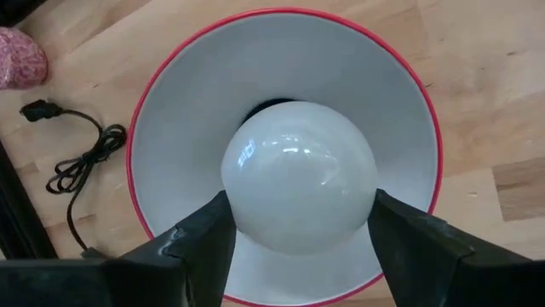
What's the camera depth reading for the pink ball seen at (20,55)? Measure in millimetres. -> About 284 millimetres from the camera.
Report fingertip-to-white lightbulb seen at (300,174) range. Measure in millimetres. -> 25 millimetres.
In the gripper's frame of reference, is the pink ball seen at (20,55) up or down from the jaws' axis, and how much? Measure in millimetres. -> Move 52 millimetres up.
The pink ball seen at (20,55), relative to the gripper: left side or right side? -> That's left.
